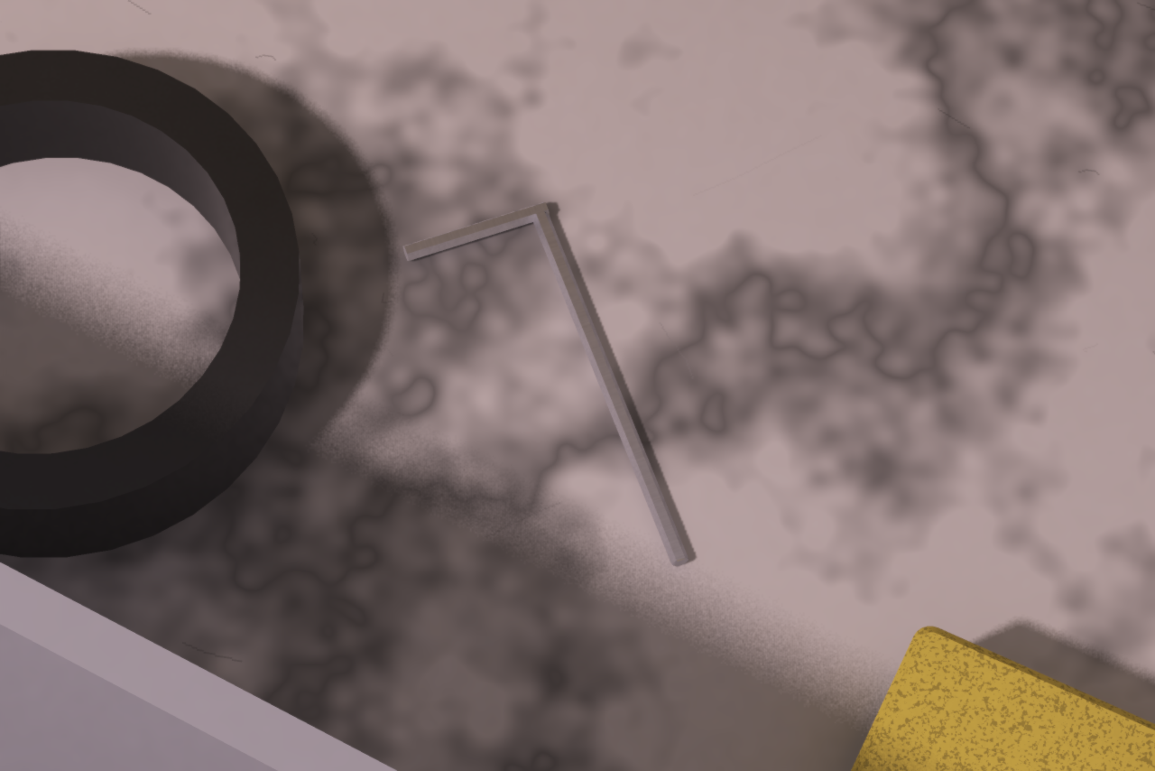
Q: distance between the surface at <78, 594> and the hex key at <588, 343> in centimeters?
11.2 cm.

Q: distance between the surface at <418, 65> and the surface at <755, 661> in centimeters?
14.6 cm.

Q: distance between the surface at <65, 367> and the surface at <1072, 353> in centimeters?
20.0 cm.

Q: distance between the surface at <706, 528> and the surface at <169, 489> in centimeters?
10.5 cm.

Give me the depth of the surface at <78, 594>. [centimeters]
74.7 cm.

